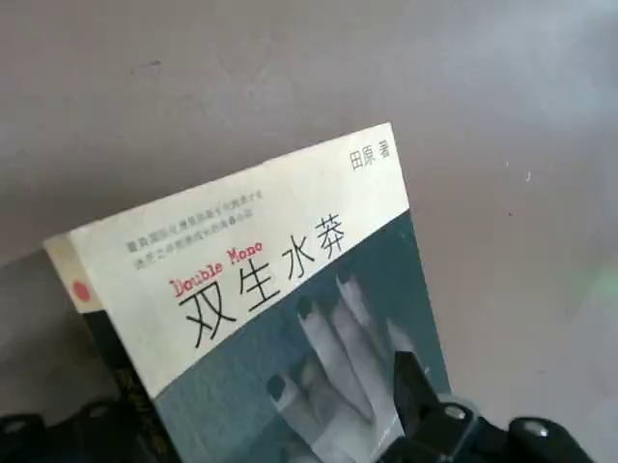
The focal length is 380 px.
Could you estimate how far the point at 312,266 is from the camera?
157 mm

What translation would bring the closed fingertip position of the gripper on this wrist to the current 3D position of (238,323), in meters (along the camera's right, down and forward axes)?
(-0.016, -0.021, -0.028)

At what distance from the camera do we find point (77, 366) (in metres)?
0.127

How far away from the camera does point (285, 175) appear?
0.147m

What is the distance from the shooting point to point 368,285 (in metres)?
0.184

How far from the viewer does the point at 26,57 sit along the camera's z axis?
0.383 ft

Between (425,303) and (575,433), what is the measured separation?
372 millimetres

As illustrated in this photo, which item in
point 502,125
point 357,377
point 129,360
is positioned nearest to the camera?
point 129,360

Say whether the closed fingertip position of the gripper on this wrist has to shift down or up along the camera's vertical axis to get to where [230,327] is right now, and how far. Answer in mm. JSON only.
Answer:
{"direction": "up", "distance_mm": 20}

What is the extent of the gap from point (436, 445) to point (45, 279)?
0.125 metres

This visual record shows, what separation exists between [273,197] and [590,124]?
47.2 cm

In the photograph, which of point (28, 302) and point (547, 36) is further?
point (547, 36)

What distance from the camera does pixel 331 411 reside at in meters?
0.158

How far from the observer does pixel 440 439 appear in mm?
86

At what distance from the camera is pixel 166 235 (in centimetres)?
11.1

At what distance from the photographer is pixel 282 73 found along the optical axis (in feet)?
0.574

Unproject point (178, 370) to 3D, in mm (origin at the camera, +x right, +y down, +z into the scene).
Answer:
(-39, 39, 109)

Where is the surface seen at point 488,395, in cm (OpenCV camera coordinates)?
(14.5, 13.0, 30.3)

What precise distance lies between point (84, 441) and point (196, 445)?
0.034 meters

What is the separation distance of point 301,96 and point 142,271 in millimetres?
118

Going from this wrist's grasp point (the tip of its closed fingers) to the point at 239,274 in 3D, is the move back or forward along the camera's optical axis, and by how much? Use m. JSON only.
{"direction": "back", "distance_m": 0.026}

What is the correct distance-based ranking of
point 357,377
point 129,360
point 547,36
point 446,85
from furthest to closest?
point 547,36 → point 446,85 → point 357,377 → point 129,360

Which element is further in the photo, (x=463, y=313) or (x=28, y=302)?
(x=463, y=313)

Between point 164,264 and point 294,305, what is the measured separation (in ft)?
0.183

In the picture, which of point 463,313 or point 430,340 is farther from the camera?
point 463,313

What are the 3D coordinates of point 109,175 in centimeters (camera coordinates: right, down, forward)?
(-7.1, -2.2, 13.2)

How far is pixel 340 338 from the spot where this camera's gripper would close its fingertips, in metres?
0.025
